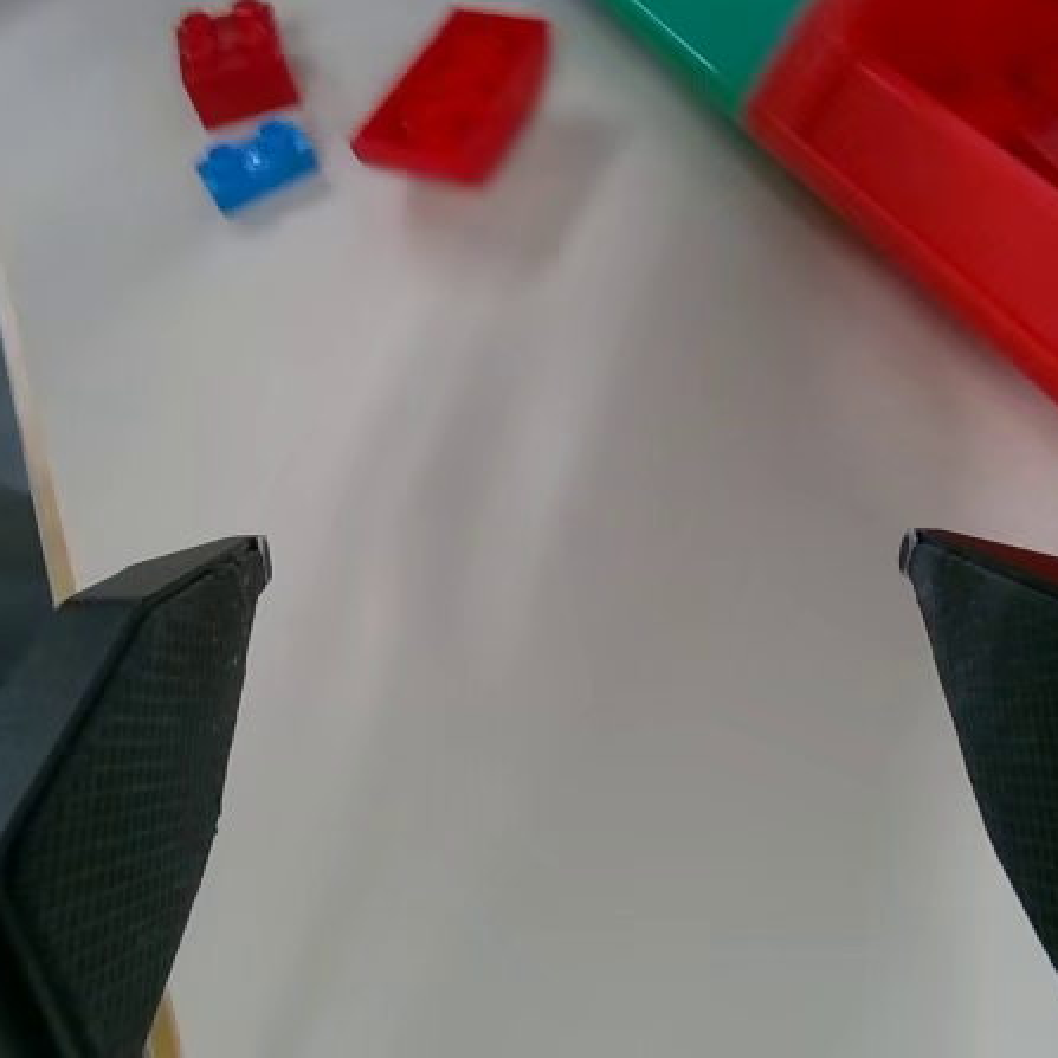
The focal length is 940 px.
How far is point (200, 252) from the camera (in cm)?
26.6
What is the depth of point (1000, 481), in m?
0.19
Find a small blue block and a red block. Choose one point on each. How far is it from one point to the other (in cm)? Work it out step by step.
Small blue block: at (240, 171), depth ≈ 26.6 cm
Red block: at (235, 69), depth ≈ 28.2 cm
Difference in the image plane ≈ 3.7 cm
Depth difference = 28.2 - 26.6 = 1.6 cm
Total distance = √(difference in the image plane² + depth difference²) = √(3.7² + 1.6²) = 4.0 cm
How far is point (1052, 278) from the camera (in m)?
0.18
